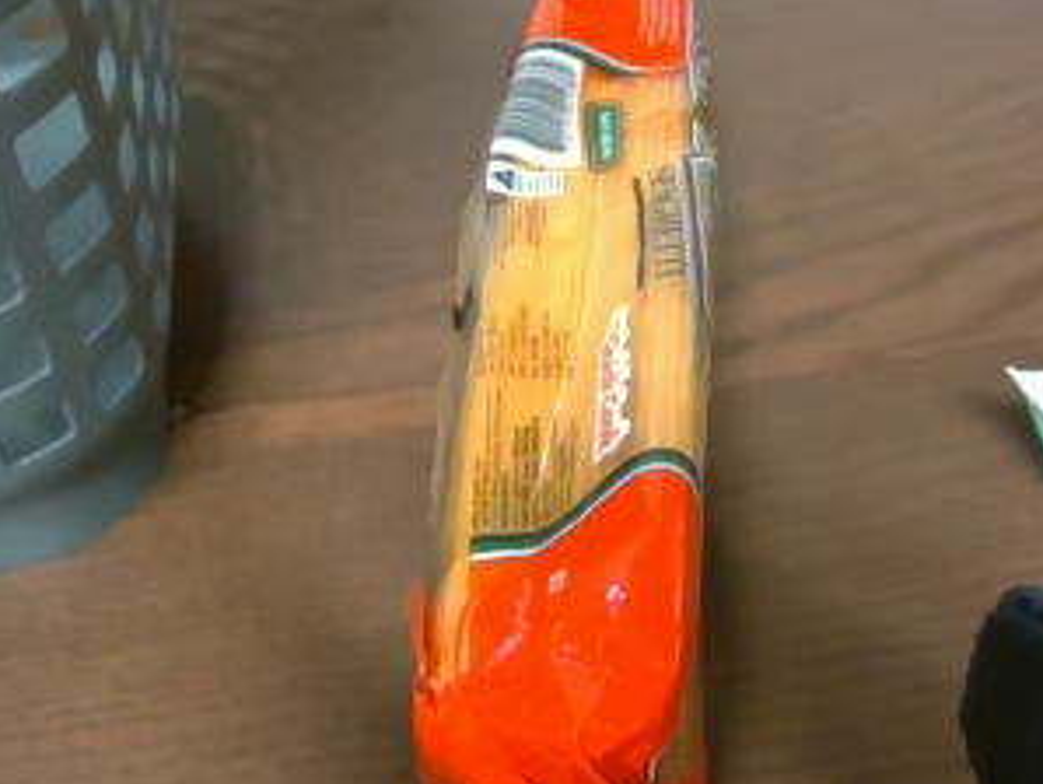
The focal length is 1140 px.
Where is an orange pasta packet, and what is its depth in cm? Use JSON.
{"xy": [558, 603], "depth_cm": 19.9}
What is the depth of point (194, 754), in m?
0.252
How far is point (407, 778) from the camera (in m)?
0.240
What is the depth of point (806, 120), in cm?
40.2
